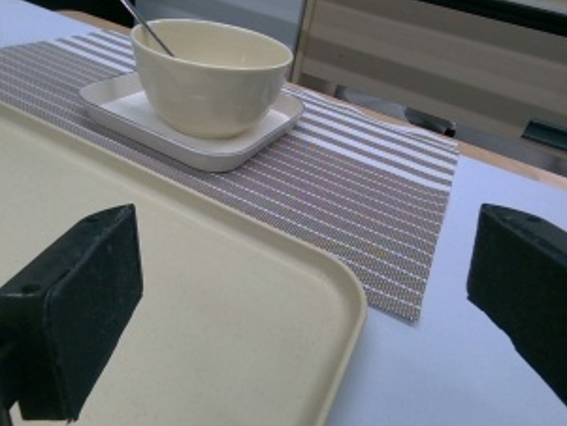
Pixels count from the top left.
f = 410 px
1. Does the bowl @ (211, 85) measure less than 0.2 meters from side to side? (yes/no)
yes
